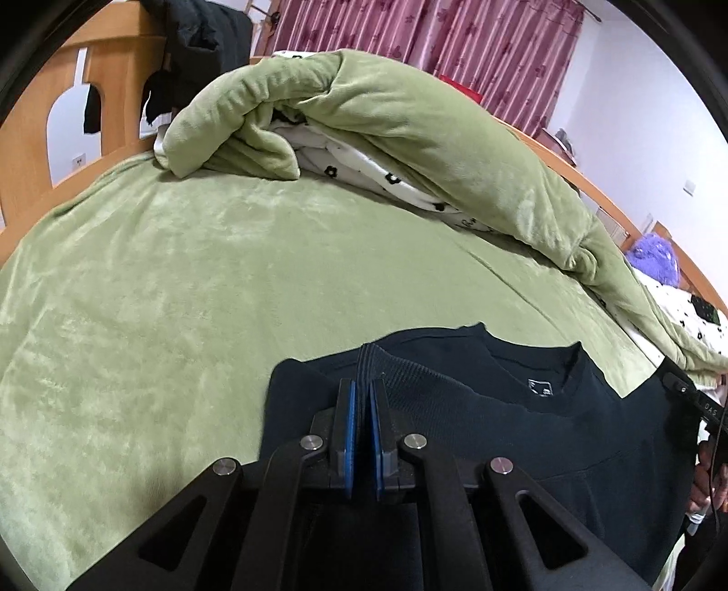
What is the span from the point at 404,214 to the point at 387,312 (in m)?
0.251

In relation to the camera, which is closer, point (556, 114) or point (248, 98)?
point (248, 98)

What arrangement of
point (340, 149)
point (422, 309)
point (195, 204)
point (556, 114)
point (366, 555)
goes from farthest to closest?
point (556, 114), point (340, 149), point (195, 204), point (422, 309), point (366, 555)

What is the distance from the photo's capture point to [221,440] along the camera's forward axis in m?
0.154

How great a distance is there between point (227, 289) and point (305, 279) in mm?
80

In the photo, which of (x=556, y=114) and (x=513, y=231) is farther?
(x=556, y=114)

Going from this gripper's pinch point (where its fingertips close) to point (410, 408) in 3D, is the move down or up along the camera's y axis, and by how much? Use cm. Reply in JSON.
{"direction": "down", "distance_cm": 2.0}

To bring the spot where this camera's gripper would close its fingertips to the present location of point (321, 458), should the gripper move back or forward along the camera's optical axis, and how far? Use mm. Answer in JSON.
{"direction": "back", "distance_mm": 58}

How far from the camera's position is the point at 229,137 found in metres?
0.384

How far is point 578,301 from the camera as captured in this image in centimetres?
47.2

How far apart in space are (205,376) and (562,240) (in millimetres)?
664

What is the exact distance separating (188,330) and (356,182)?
40.0 cm

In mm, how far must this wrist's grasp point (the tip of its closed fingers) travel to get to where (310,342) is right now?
107

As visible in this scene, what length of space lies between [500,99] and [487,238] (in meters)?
2.022

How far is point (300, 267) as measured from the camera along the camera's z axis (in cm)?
28.9

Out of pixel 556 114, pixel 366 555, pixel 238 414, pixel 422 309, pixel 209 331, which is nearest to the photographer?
pixel 366 555

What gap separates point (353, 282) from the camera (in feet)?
0.971

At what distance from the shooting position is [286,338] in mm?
224

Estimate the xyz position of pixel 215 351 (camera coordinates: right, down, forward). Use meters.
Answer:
(-0.112, 0.027, 0.197)

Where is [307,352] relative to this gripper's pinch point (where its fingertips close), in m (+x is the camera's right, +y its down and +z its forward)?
(-0.042, -0.007, 0.091)

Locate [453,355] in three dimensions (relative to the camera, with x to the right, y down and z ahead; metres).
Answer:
(0.085, 0.035, 0.243)

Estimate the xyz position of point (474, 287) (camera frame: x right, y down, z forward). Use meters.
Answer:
(0.158, -0.040, 0.361)

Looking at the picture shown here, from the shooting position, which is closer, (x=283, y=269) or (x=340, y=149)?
(x=283, y=269)

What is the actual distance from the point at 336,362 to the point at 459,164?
378 mm

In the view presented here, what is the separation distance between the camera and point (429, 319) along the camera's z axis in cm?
28.8

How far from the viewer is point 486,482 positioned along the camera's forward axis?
61 mm

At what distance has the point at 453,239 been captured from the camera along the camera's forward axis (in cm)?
44.4
